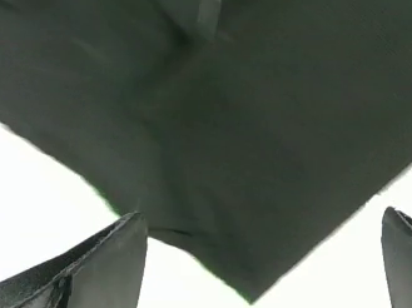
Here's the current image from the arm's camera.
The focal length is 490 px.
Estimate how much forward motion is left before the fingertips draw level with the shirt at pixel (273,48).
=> 8.0 centimetres
